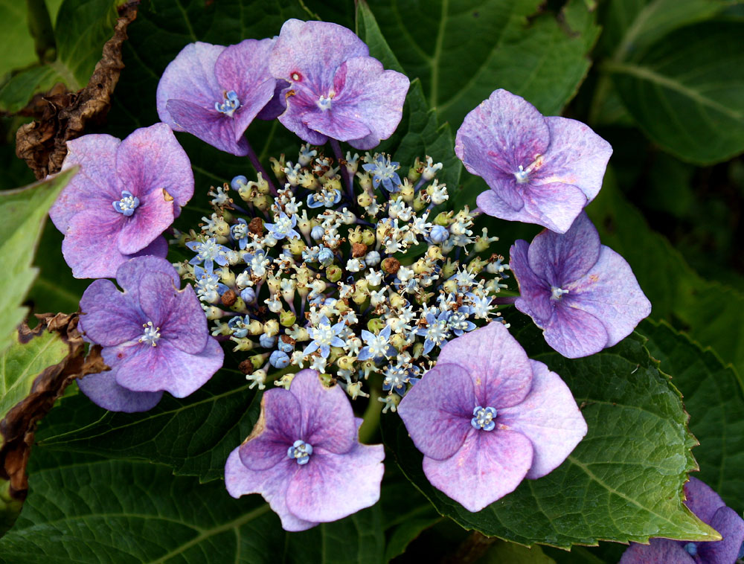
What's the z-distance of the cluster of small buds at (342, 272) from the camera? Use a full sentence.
The cluster of small buds at (342, 272) has a depth from the camera of 25.6 cm.

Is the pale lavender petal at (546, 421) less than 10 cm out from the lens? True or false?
false

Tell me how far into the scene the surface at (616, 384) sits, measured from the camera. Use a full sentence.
The distance between the lens and the surface at (616, 384) is 26.3 cm.

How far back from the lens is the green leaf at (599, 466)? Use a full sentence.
The camera is separated from the green leaf at (599, 466) by 25.8 cm.

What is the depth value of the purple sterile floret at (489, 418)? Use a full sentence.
Looking through the camera, the purple sterile floret at (489, 418) is about 23.9 cm away.

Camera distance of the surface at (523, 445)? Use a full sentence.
Looking through the camera, the surface at (523, 445) is about 23.4 cm away.

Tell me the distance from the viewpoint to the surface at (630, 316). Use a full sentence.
Seen from the camera, the surface at (630, 316) lies at a depth of 25.4 cm.

